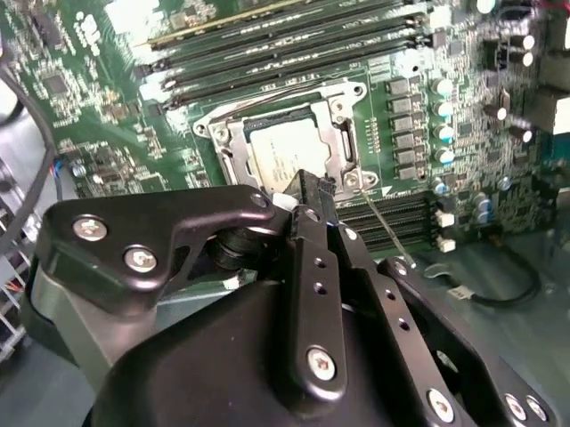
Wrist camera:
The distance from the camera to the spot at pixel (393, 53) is 18.8 centimeters.
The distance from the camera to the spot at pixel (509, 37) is 18.1 centimeters.
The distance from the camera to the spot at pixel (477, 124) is 20.4 centimeters.
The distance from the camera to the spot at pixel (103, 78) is 19.9 centimeters.
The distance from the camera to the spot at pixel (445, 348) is 9.7 centimeters.
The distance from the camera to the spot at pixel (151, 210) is 8.5 centimeters.
